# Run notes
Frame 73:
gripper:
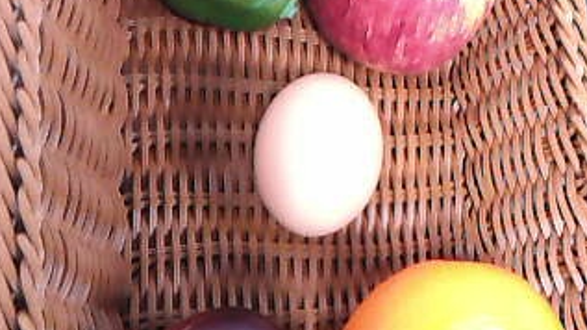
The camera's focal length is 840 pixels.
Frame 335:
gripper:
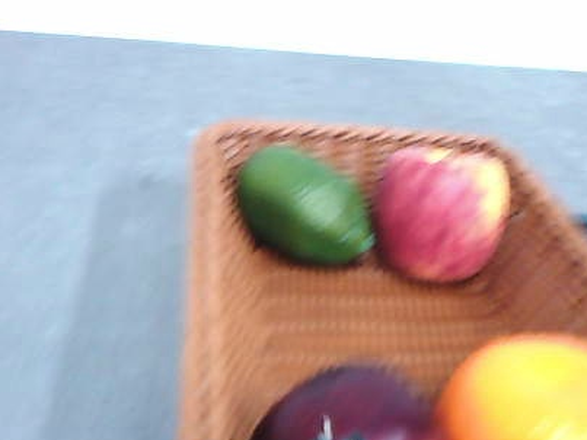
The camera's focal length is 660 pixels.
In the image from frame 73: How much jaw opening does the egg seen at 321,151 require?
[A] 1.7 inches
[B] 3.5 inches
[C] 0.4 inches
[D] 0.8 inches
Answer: [A] 1.7 inches
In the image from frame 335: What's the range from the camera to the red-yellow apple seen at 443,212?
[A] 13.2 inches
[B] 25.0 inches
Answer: [A] 13.2 inches
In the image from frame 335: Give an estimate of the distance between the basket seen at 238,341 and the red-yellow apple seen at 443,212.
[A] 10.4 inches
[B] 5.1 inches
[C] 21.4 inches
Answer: [B] 5.1 inches
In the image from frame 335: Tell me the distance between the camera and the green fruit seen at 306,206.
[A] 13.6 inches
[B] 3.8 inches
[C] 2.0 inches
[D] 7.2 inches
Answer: [A] 13.6 inches
